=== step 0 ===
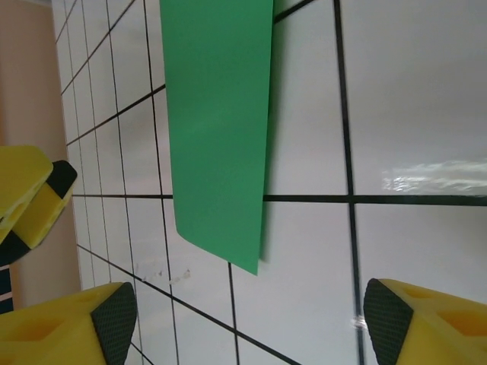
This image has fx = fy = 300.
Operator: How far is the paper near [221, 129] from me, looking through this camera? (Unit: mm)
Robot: That's 202 mm.
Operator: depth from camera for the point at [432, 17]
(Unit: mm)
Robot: 110 mm from the camera.
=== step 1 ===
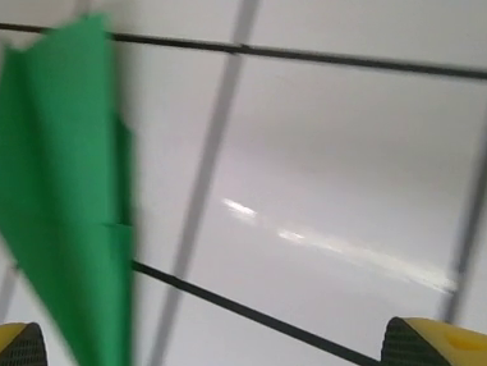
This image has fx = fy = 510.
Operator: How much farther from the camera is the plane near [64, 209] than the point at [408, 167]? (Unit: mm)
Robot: Estimated 54 mm.
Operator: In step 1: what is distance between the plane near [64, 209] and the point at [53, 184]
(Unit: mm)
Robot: It comes to 13 mm.
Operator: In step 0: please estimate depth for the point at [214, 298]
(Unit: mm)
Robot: Estimated at 239 mm.
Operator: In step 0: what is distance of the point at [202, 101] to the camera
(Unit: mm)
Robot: About 222 mm.
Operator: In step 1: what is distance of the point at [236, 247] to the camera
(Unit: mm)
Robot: Looks like 199 mm.
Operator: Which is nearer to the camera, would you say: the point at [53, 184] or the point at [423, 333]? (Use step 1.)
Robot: The point at [423, 333] is closer.
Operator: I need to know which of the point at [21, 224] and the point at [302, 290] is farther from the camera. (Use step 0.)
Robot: Farther: the point at [21, 224]
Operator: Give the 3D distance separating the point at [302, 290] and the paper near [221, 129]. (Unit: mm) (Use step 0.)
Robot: That's roughly 114 mm.
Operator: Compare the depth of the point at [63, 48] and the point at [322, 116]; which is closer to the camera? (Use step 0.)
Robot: The point at [322, 116] is nearer.
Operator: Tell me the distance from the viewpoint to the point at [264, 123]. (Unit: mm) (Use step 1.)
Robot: Somewhere near 200 mm.
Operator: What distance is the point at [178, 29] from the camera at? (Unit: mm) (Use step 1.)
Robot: The camera is 225 mm from the point at [178, 29].
